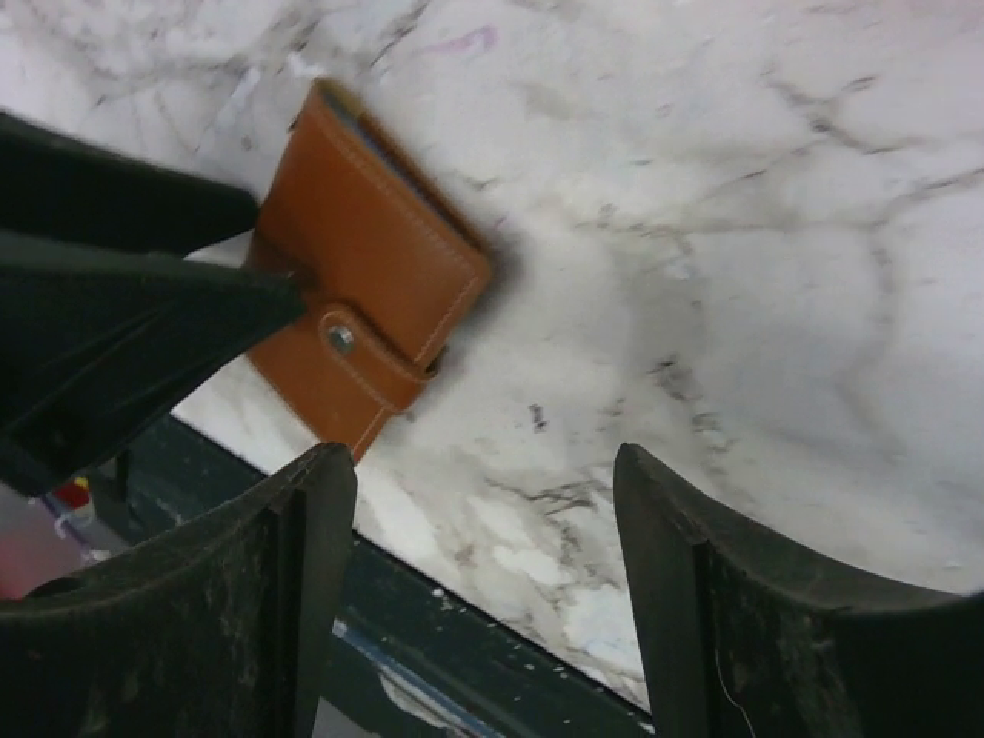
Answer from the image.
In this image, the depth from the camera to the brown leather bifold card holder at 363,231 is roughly 191 millimeters.
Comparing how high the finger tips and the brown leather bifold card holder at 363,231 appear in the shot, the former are lower.
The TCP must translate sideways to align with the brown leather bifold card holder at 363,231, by 35 millimeters left.
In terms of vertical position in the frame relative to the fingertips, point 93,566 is further down.
